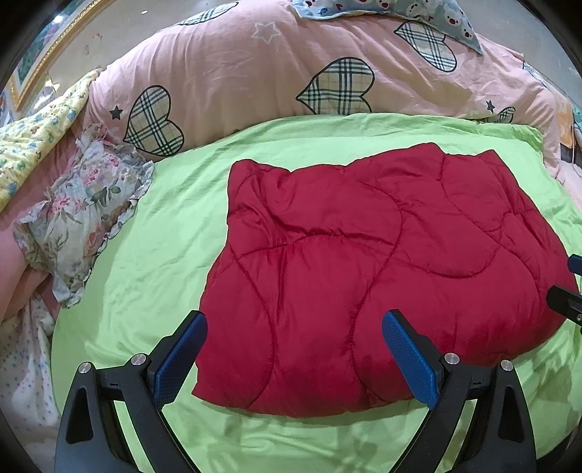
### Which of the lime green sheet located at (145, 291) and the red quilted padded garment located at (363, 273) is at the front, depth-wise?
the red quilted padded garment

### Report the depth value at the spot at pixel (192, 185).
approx. 45.3 centimetres

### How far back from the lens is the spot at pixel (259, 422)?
approx. 18.3 centimetres

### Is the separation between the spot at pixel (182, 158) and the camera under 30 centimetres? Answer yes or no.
no

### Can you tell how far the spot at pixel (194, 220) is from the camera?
approx. 39.7 centimetres

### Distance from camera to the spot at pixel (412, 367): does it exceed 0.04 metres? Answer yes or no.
yes

